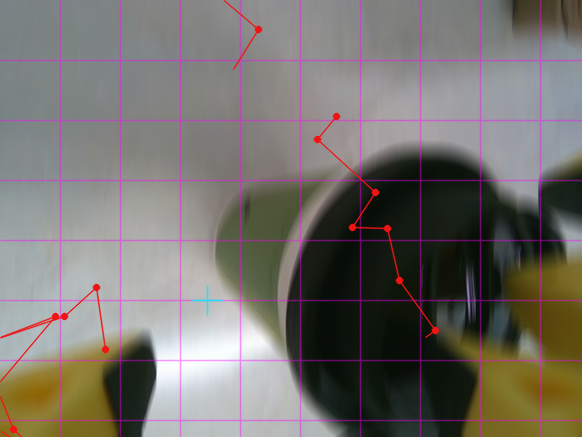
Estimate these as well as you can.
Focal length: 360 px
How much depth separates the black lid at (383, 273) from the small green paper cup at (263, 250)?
0.038 metres
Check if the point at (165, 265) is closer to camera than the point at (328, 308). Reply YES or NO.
NO
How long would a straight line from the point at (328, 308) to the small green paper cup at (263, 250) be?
0.038 metres
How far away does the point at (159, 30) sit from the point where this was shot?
0.168 metres
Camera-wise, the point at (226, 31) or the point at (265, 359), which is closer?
the point at (226, 31)
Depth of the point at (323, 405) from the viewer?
0.090 metres
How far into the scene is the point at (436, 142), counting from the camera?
0.272 metres
